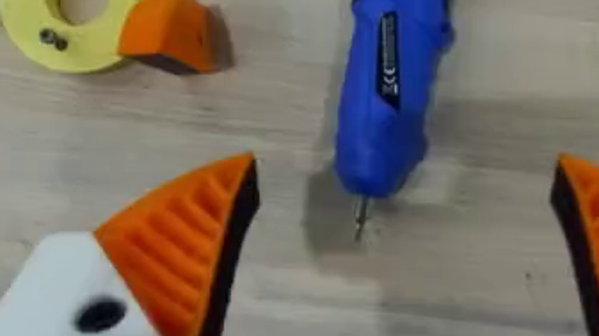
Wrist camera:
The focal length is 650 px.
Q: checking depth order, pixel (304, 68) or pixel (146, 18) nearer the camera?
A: pixel (146, 18)
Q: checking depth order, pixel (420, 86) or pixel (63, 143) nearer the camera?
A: pixel (420, 86)
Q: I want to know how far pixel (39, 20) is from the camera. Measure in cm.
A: roughly 37.9 centimeters
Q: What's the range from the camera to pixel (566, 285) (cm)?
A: roughly 36.3 centimeters
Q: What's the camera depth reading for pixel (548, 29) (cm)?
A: roughly 35.9 centimeters
